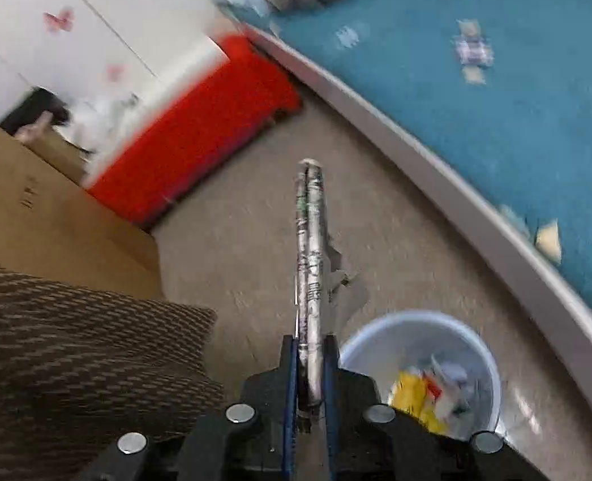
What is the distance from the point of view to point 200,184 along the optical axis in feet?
4.418

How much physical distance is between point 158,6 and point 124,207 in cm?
79.8

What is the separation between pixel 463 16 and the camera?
1.550 ft

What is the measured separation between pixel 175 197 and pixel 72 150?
1.492 ft

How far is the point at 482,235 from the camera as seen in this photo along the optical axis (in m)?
0.391

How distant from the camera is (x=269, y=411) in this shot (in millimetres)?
79

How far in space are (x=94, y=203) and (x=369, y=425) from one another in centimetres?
125.0

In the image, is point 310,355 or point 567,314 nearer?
point 310,355

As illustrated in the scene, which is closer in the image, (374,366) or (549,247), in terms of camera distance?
(549,247)

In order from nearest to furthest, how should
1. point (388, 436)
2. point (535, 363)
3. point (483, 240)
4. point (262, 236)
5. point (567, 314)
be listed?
point (388, 436) → point (567, 314) → point (483, 240) → point (535, 363) → point (262, 236)

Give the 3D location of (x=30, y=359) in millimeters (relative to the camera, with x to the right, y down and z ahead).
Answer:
(-192, 82, 185)

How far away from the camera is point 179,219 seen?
1.305m

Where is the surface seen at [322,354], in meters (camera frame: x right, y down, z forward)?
(0.008, 0.036, 0.105)

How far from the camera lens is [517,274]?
342mm

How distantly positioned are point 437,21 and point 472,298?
1.825 feet

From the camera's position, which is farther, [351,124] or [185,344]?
[351,124]

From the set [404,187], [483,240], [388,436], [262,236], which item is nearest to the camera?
[388,436]

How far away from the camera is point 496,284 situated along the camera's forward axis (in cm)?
64.8

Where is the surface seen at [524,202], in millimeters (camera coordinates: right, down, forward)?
(224, -40, 288)

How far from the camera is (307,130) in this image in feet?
3.885

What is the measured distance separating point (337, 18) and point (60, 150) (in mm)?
1007

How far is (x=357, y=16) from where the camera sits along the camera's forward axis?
619 millimetres

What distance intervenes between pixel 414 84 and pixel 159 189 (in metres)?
1.027
